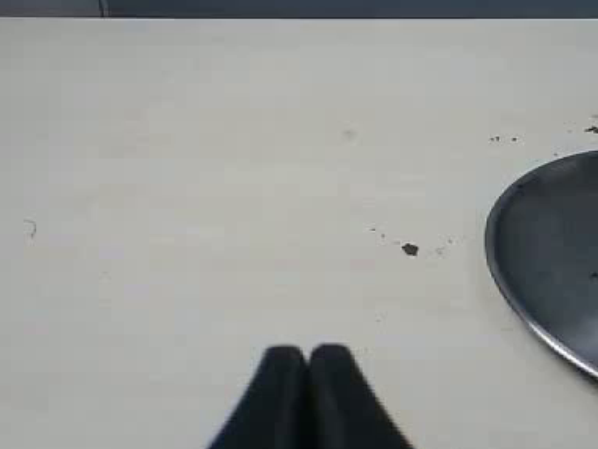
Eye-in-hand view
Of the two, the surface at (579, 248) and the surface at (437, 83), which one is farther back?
surface at (437, 83)

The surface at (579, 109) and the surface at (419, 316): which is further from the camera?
surface at (579, 109)

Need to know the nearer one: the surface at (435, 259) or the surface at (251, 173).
surface at (435, 259)

